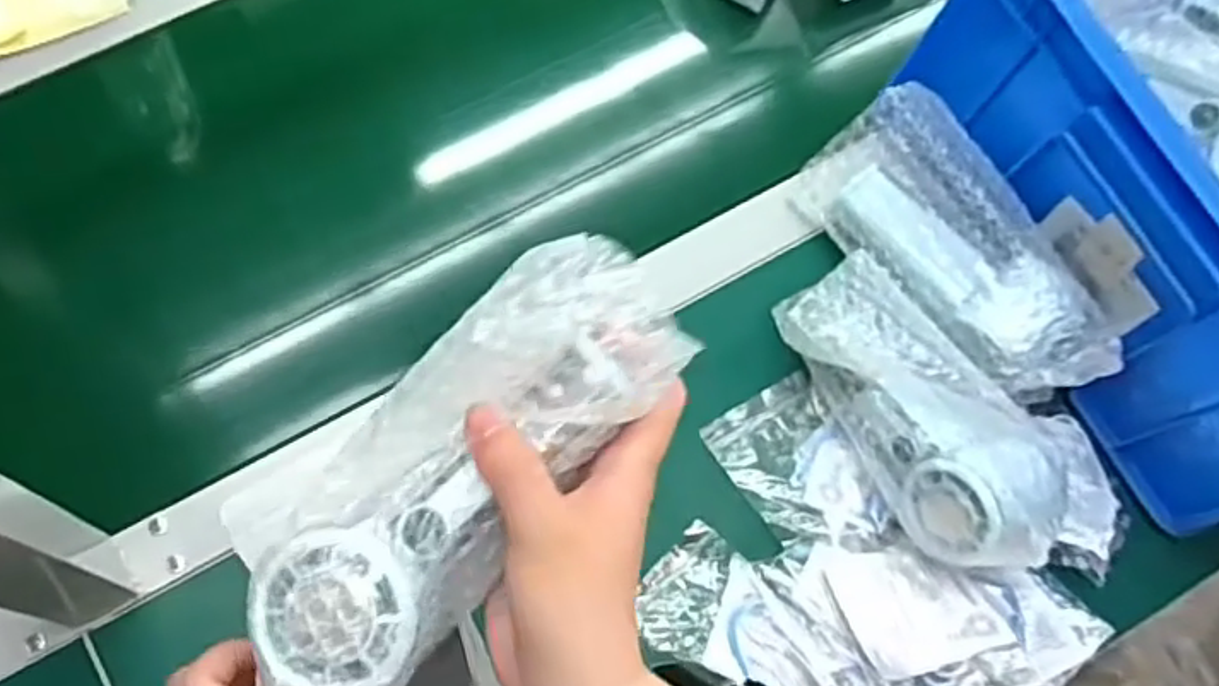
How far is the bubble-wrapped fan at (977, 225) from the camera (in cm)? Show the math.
Edge pixels: (845, 128), (1097, 380)
True size ≈ 21.3 cm
Size in pixels = √((1097 - 845)² + (380 - 128)²) = 356 px
Focal length ≈ 950 px
Depth = focal length · true size / size in pixels = 950 · 21.3 / 356 = 56.8 cm
